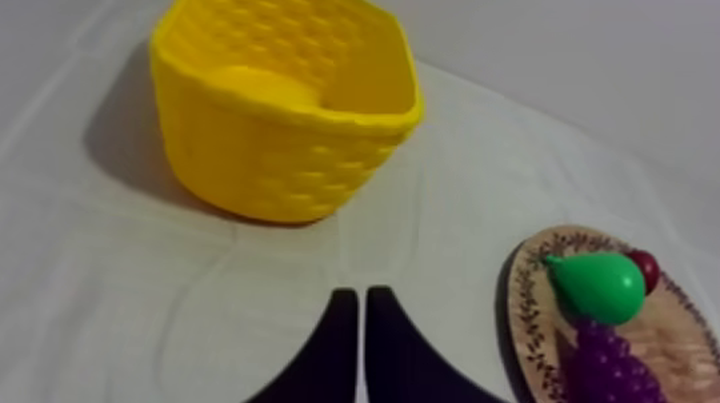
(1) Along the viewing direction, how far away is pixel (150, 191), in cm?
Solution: 36.2 centimetres
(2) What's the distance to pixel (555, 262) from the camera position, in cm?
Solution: 45.6 centimetres
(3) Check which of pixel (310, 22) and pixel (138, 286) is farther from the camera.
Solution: pixel (310, 22)
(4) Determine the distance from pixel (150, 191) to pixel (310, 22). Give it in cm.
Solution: 23.4 centimetres
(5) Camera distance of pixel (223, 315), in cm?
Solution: 31.1 centimetres
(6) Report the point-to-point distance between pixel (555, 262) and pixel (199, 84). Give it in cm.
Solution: 34.8 centimetres
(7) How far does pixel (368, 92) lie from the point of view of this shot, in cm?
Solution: 45.7 centimetres
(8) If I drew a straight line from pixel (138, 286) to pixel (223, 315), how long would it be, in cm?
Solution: 5.8 centimetres
